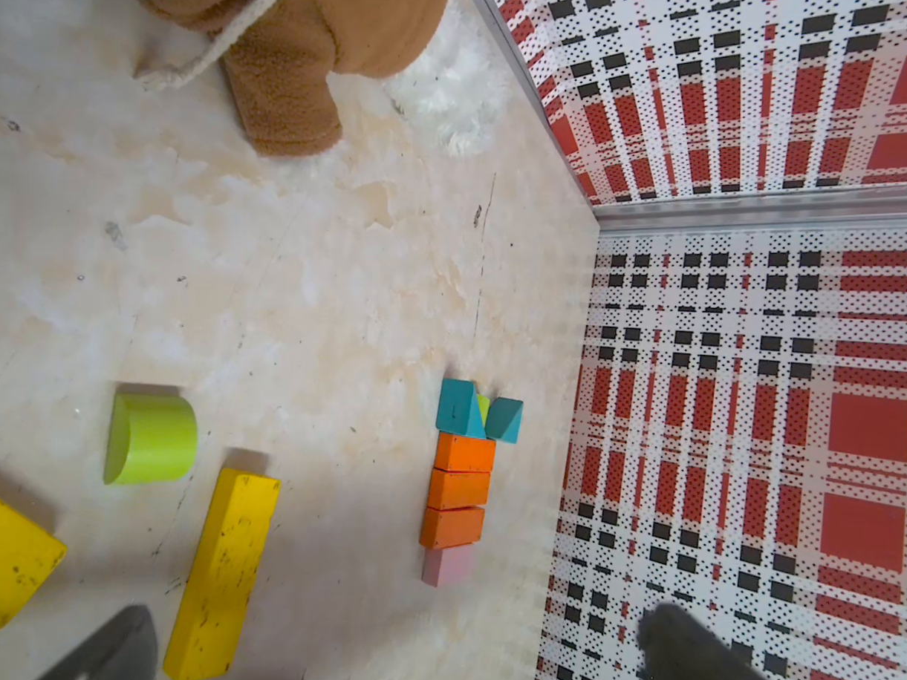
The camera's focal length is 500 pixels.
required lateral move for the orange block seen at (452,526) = right
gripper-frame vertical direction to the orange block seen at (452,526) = down
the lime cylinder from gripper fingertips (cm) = 14.8
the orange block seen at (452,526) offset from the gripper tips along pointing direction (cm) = 25.0
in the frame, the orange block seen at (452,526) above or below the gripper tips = above
